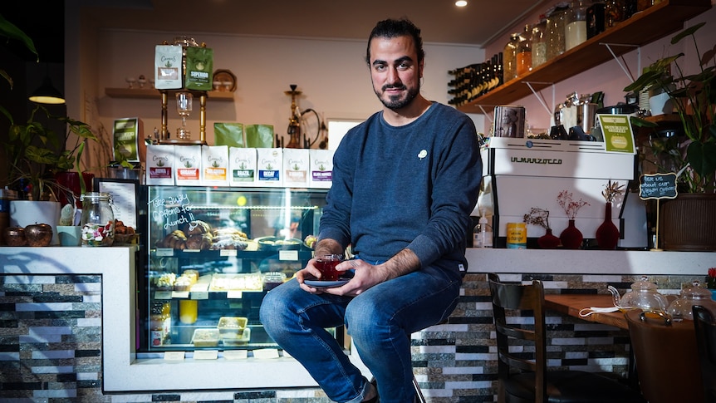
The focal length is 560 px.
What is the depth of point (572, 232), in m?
2.47
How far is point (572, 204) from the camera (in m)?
2.50
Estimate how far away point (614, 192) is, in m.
2.52
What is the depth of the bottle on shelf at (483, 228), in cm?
242.2
